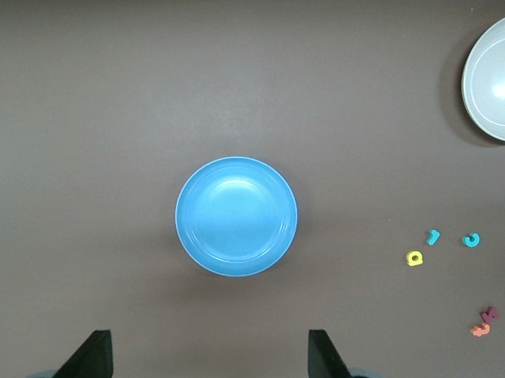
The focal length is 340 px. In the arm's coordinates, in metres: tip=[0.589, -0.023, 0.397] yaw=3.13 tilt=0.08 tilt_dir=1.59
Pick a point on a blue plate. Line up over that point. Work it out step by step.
Blue plate: at (235, 207)
Where the gripper would land: (225, 208)
Error right in the picture ≈ 0.017 m
Error up in the picture ≈ 0.003 m
Picture right, in the arm's axes = (cos(yaw), sin(yaw)) = (cos(3.13), sin(3.13)) = (-1.000, 0.012)
Picture up, in the arm's axes = (-sin(yaw), cos(yaw)) = (-0.012, -1.000)
Move = error right · picture right + error up · picture up = 0.017 · (-1.000, 0.012) + 0.003 · (-0.012, -1.000) = (-0.017, -0.003) m
New position = tip + move = (0.589, -0.023) + (-0.017, -0.003) = (0.572, -0.026) m
Distance to move = √((-0.017)² + (-0.003)²) = 0.017 m
Lined up before the move (within 0.02 m)? 0.017 < 0.02, so yes
